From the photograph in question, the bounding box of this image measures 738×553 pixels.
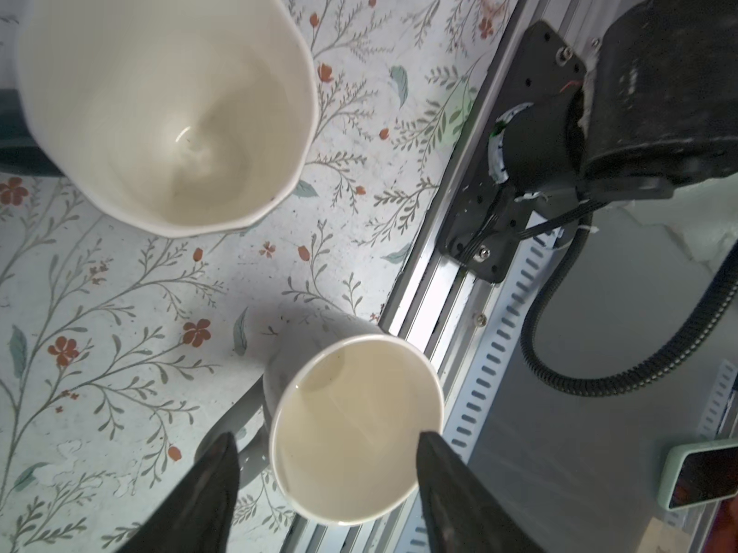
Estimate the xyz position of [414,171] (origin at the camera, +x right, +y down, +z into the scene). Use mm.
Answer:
(34, -78, 251)

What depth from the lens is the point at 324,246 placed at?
22.6cm

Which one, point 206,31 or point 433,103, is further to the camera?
point 433,103

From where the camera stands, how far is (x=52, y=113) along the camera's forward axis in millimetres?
77

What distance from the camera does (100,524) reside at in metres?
0.181

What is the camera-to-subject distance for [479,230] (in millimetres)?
266

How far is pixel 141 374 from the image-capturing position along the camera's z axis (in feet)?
0.601

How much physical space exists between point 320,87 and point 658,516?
1.944ft

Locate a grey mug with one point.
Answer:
[356, 420]

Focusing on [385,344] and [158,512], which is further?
[385,344]

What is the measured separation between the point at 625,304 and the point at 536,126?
240 mm

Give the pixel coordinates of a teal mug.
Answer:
(165,109)

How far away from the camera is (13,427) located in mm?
157

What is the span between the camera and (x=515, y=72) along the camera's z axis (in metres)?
0.270

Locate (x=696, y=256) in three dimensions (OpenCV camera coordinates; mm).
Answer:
(369, -21, 404)

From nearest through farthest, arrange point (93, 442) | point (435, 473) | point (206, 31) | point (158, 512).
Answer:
point (158, 512)
point (435, 473)
point (206, 31)
point (93, 442)

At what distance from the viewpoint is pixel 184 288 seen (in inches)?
7.45

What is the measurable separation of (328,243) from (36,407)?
0.663 ft

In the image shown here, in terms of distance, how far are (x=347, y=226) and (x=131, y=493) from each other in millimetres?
222
